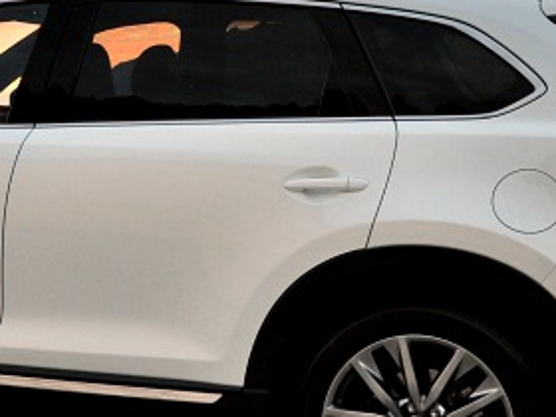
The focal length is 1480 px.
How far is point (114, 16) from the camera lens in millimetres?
4885

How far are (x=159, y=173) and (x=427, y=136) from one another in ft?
2.75

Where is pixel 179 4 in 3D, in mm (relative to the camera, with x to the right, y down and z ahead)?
(-321, -669, 4844)

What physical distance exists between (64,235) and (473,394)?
1.36 m

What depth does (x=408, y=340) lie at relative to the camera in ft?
14.8

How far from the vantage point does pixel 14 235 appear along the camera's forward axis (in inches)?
188

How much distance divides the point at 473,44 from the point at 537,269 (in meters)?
0.71

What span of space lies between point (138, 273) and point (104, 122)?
51 cm

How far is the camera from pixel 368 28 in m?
4.67

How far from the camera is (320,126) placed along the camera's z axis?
4594mm

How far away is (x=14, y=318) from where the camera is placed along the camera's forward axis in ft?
15.8

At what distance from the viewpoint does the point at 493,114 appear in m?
4.50

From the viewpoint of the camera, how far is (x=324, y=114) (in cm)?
462

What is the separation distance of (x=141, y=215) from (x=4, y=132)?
0.59m

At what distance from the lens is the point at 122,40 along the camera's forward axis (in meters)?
4.87

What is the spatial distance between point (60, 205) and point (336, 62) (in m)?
0.99

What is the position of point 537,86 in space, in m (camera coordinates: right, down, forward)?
(0.77, -0.37, 4.48)

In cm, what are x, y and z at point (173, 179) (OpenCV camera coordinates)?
(-33, -9, 463)
